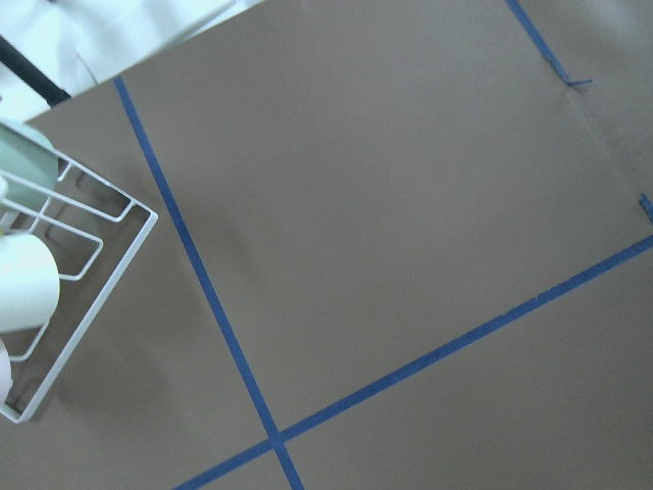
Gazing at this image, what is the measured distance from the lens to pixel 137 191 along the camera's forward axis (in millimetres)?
475

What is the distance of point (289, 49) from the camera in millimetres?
491

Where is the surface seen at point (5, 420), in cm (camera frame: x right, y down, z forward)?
(-30.3, 16.2, 44.5)

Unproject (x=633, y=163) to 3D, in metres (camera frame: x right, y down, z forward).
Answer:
(0.288, -0.079, 0.446)

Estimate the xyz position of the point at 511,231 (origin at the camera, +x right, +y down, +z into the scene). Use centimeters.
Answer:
(17.2, -1.5, 44.2)

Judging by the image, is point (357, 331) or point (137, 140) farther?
point (137, 140)

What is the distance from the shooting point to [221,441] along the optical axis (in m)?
0.427

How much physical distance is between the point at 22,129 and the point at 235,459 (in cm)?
33.0

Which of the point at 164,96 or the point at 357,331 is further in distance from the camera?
the point at 164,96

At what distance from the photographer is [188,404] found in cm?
43.5

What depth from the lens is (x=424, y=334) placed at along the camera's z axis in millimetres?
431

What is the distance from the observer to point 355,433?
42.0 cm

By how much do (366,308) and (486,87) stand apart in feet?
0.815

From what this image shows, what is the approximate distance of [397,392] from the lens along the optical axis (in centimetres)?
42.4

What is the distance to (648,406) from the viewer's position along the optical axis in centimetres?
40.7

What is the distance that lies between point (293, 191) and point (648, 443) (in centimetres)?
38.4

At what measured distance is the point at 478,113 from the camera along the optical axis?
465 millimetres

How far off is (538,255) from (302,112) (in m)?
0.265

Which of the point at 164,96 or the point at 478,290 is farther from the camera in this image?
the point at 164,96

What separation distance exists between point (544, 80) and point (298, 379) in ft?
1.226

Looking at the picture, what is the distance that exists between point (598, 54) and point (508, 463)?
0.398m
